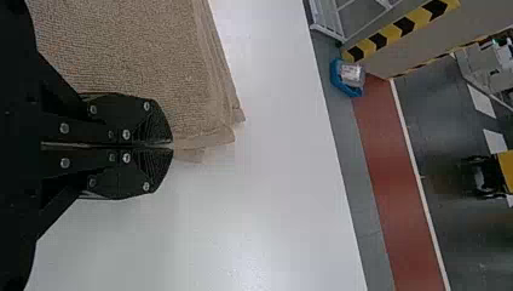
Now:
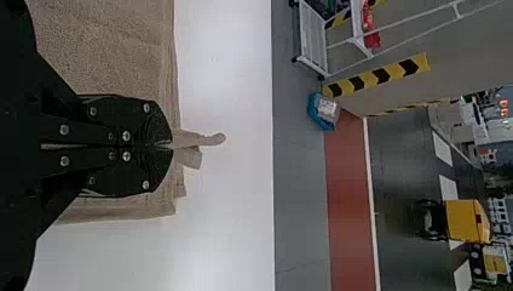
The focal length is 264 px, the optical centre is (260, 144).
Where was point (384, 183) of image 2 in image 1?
[424, 145]
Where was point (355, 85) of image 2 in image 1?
[376, 43]
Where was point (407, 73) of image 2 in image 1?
[433, 16]
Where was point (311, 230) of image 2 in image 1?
[357, 203]
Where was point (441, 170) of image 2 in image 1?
[484, 124]
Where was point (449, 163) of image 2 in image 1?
[491, 115]
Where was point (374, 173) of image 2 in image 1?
[412, 136]
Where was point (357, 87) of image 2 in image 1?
[379, 46]
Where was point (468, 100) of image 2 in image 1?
[502, 42]
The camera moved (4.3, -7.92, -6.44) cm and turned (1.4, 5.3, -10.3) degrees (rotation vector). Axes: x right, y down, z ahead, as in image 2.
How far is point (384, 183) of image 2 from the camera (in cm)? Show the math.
Same point in image 1: (424, 145)
Lens distortion: small
Corrected for the turn = (424, 145) rotated by (-1.4, -5.3, 10.3) degrees = (389, 177)
Disparity in y = 177 - 183 = -6 px, too small to triangulate
Depth ~ 307.4 cm
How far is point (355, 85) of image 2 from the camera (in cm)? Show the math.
Same point in image 1: (376, 43)
Lens distortion: small
Corrected for the turn = (376, 43) rotated by (-1.4, -5.3, 10.3) degrees = (362, 73)
Disparity in y = 73 - 85 = -12 px
Pixels from centre = 73 - 144 = -71 px
Depth = (focal length * move down - pixels from centre * move ahead) / disparity = (264 * (-7.92) - (-71) * (-6.44)) / (-12) = (-2090.88 - 457.24) / (-12) = -2548.12 / (-12) = 212.3 cm
